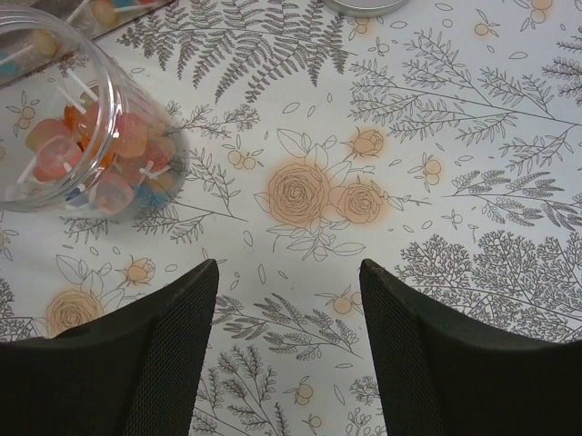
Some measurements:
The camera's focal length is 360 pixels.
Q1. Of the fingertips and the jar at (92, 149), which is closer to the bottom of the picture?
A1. the fingertips

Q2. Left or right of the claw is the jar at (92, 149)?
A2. left

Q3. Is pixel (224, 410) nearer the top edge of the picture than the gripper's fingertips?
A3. no

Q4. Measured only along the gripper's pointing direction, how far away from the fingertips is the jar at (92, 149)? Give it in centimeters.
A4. 3.3

